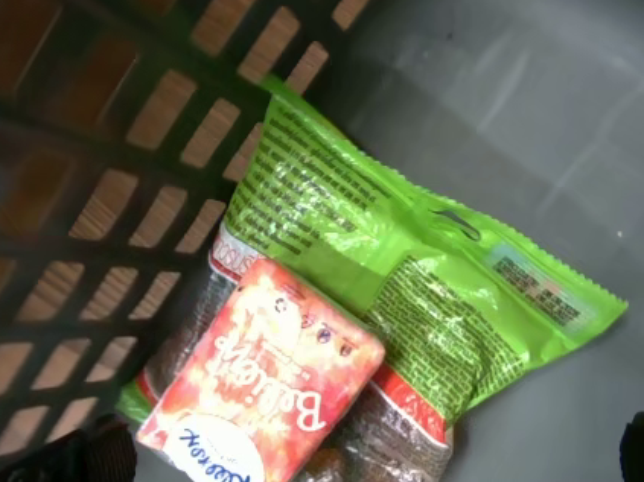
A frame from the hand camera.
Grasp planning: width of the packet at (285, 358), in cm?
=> 5.0 centimeters.
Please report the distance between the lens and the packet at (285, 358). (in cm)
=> 15.6 centimeters.
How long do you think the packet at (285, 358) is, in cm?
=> 7.1 centimeters.
